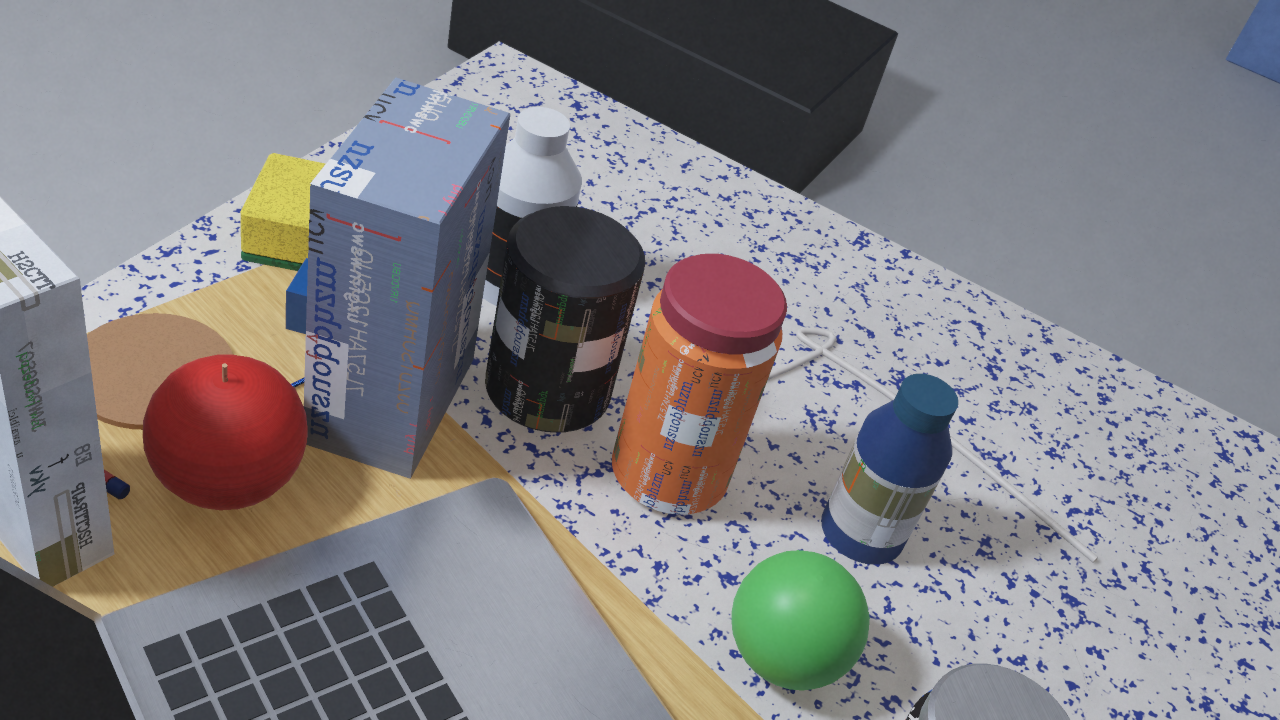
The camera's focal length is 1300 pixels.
I'm curious how long the box at 398,272 is. Give it in m. Around 0.198 meters.
I'm curious how long the can is. Give it in m. Around 0.126 meters.
I'm curious how long the jar at 698,382 is. Give it in m. Around 0.144 meters.
Planning a pinch grasp on the jar at 698,382: how wide is it (m)? Around 0.064 meters.
How wide is the can where the fingers would close on it (m)? Around 0.071 meters.
From where this photo was taken, how far away is the can (m)? Around 0.672 meters.
